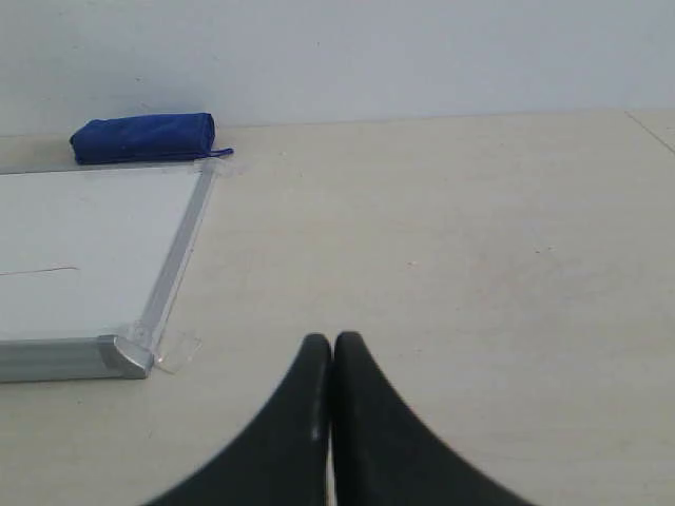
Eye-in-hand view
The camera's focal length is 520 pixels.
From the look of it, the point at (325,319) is 14.7in from the camera.
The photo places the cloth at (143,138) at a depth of 22.6in.
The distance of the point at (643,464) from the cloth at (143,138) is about 20.8in.
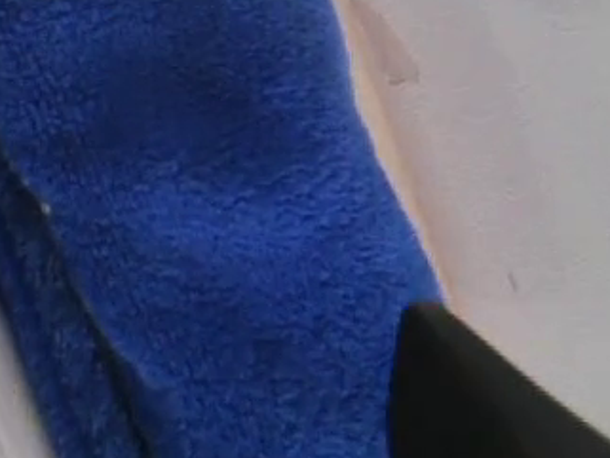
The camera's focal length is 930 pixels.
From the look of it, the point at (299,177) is 5.5in from the camera.
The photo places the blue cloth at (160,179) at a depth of 5.1in.
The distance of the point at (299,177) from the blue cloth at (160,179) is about 0.9in.
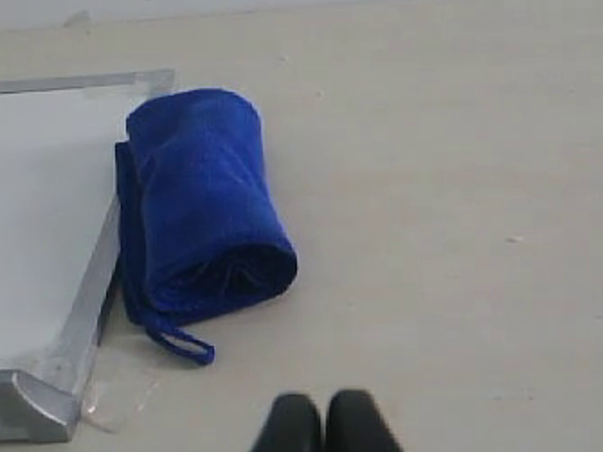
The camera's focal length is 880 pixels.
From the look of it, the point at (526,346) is 14.1in from the camera.
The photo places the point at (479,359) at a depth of 14.0in.
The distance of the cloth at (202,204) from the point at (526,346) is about 5.9in.
